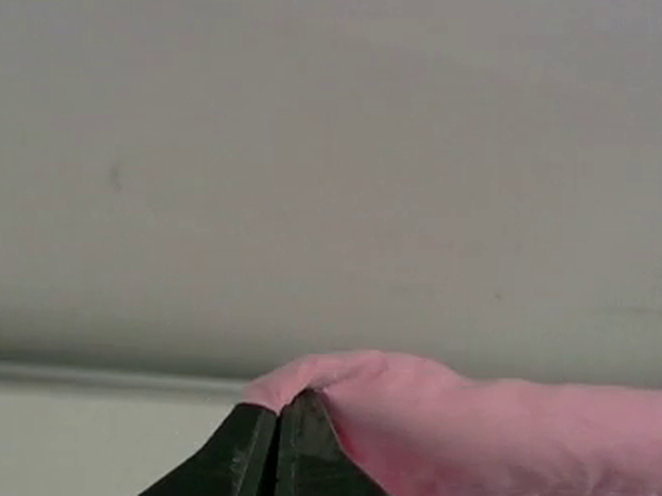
1. Give the depth of the spot at [597, 67] relative to the camera. Give it in centimetres. Format: JSON
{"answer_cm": 56.0}
2. Which is the more distant of the spot at [229, 323] and the spot at [359, 187]? Format: JSON
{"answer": "spot at [229, 323]"}
3. Quick check: how far is the spot at [197, 225] from the spot at [13, 395]? Give it in centimetres. Format: JSON
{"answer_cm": 23.8}
4. Does the spot at [223, 115] appear closer to the camera than the spot at [13, 395] in this picture? Format: JSON
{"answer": true}
5. What's the camera depth reading for the spot at [223, 321]? Give it in centimetres. Format: JSON
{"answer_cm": 69.8}
6. Find the distance between the spot at [197, 225] and the camera. Give it in centimetres. Format: JSON
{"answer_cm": 60.0}
7. How far are the spot at [223, 115] and the spot at [597, 67] from each other? Give it in centimetres. Format: JSON
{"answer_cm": 26.2}
